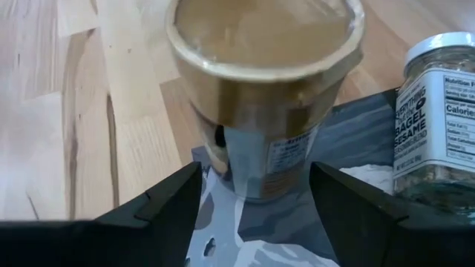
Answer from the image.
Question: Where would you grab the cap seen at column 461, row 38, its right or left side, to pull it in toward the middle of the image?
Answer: Left

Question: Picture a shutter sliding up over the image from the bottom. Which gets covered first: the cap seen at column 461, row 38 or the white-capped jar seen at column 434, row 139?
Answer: The white-capped jar

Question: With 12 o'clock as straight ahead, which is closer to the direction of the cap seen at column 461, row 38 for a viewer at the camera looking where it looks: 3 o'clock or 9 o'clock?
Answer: 3 o'clock

